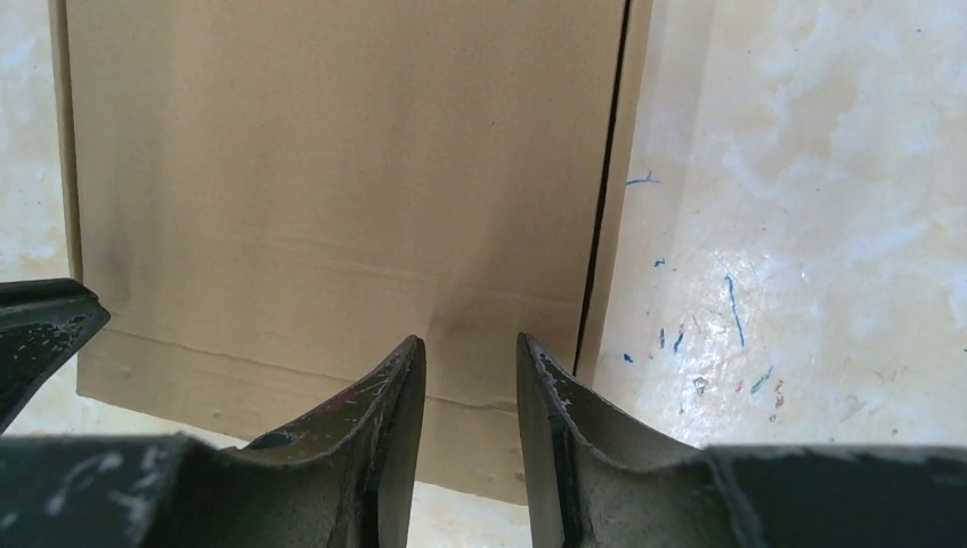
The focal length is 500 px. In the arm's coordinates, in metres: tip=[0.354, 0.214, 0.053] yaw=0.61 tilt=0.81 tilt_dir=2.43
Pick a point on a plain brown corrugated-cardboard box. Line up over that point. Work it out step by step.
Plain brown corrugated-cardboard box: at (347, 153)
Going straight down, the gripper lands at: (474, 342)
Offset right in the image ≈ -0.041 m
Offset up in the image ≈ 0.058 m
Image right, in the arm's axes = (cos(yaw), sin(yaw)) = (cos(0.61), sin(0.61)) = (0.820, 0.573)
Image up, in the arm's axes = (-sin(yaw), cos(yaw)) = (-0.573, 0.820)
Move = offset right × image right + offset up × image up = -0.041 × (0.820, 0.573) + 0.058 × (-0.573, 0.820) = (-0.067, 0.024) m
New position = tip + move = (0.354, 0.214) + (-0.067, 0.024) = (0.287, 0.238) m
Distance to move = √((-0.067)² + 0.024²) = 0.071 m
Lined up before the move (within 0.02 m)? 0.071 ≥ 0.02, so no
